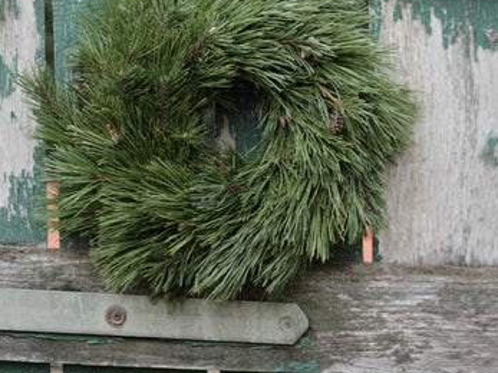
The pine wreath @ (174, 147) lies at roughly 93.5 centimeters from the camera.
